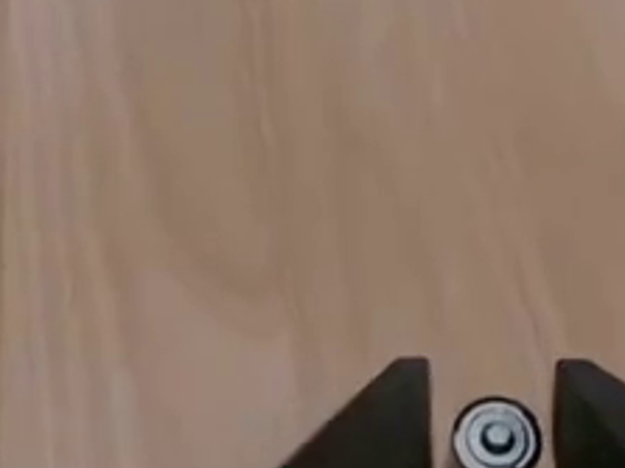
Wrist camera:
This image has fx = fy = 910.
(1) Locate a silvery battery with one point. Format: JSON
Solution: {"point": [491, 460]}
